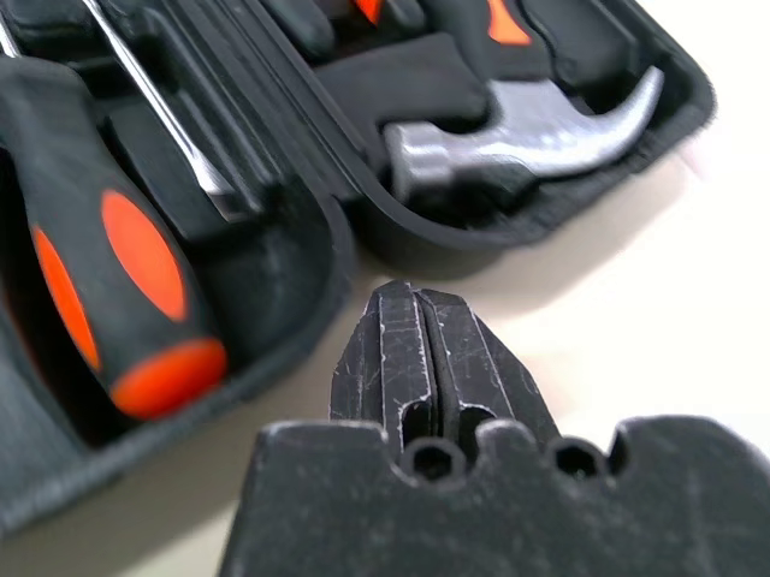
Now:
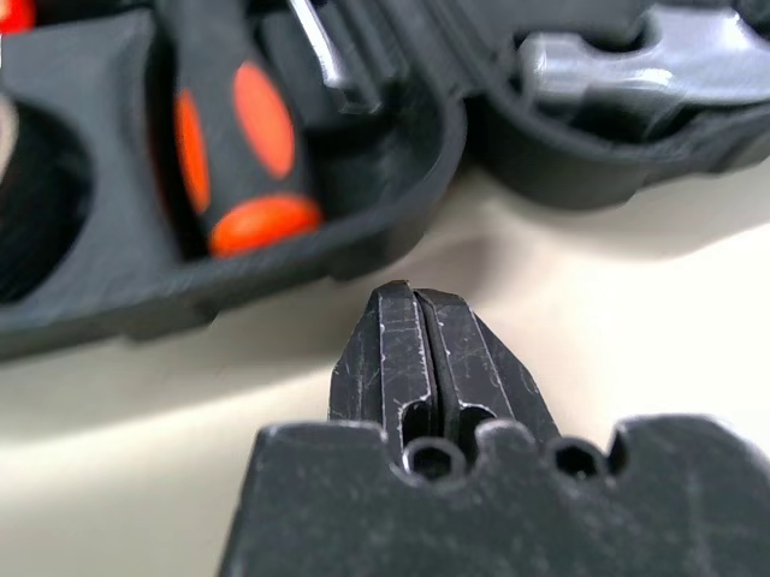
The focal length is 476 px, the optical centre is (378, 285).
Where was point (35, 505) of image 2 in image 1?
out of view
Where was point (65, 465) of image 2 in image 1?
out of view
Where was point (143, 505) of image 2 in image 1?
out of view
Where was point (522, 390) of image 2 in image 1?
on the gripper
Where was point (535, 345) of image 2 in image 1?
hidden
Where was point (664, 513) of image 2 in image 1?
on the gripper
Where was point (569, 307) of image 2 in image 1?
hidden
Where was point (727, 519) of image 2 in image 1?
on the gripper
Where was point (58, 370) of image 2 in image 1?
out of view
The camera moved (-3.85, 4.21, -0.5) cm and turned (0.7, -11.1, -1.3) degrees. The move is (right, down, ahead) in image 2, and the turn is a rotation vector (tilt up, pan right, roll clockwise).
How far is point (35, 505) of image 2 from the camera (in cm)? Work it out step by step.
In image 1: out of view, so can't triangulate
Depth: about 8.9 cm
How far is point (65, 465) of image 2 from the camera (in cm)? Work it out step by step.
In image 1: out of view, so can't triangulate
Depth: about 9.2 cm
